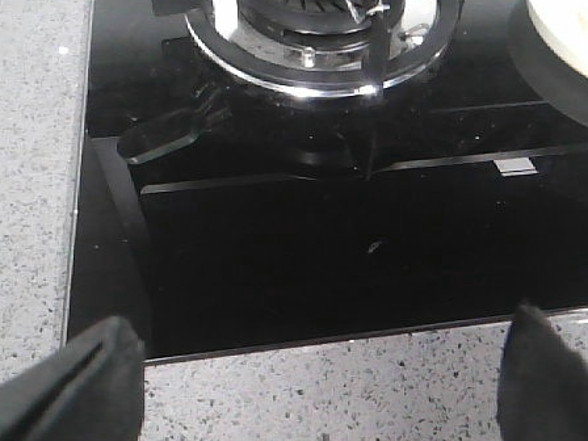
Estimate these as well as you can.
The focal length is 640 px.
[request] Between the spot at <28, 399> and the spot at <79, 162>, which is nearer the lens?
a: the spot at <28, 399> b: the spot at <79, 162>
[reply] a: the spot at <28, 399>
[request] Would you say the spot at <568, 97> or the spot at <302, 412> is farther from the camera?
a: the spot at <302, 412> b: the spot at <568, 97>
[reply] b: the spot at <568, 97>
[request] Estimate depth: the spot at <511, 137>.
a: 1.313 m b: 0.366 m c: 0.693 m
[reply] b: 0.366 m
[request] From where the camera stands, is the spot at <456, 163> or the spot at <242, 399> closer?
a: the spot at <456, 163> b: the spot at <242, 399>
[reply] b: the spot at <242, 399>
